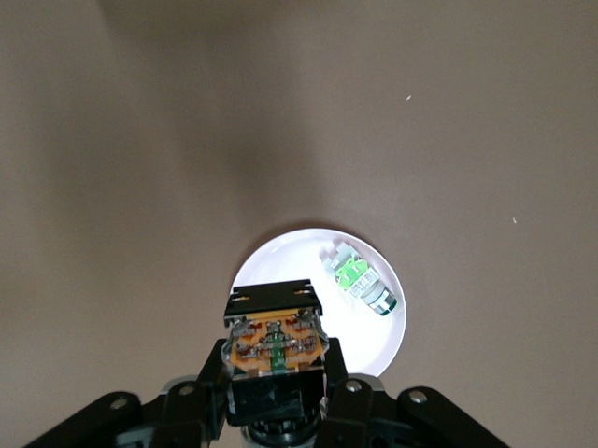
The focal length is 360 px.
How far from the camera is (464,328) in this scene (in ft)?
1.27

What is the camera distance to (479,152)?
36.4 centimetres

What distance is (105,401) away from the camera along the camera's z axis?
0.11 metres

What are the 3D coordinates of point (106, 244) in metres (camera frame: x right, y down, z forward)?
(-0.211, 0.020, 0.391)

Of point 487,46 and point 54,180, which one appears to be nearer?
point 487,46

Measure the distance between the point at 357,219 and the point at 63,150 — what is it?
320 millimetres

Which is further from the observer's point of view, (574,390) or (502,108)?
(574,390)

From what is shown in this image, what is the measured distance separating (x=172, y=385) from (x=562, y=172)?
407 millimetres

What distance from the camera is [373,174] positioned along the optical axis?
37.1 centimetres

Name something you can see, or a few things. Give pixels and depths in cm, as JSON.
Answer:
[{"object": "orange switch", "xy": [276, 343], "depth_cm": 13.1}]

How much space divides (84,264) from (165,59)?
0.24 m

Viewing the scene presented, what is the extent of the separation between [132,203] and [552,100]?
0.44 meters

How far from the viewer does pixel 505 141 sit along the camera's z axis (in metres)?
0.36

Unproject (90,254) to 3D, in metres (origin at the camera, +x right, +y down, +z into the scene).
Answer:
(-0.231, 0.032, 0.393)

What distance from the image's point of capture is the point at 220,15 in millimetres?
359

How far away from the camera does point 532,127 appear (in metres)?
0.36

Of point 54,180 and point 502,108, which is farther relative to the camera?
point 54,180

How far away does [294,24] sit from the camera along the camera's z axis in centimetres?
35.7
